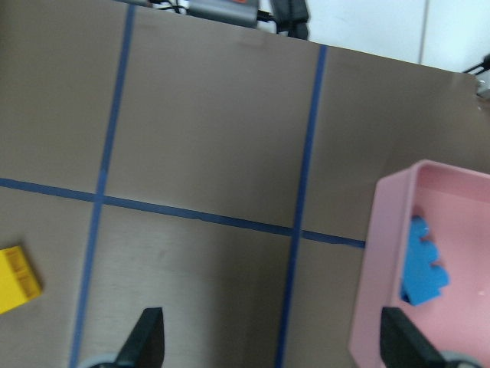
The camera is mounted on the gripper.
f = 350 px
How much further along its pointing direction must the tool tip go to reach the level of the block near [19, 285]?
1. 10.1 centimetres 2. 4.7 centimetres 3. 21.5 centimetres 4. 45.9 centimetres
3

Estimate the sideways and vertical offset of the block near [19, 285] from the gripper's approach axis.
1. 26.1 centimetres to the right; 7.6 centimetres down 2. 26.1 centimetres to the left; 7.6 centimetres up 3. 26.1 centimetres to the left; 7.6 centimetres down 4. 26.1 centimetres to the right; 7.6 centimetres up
3

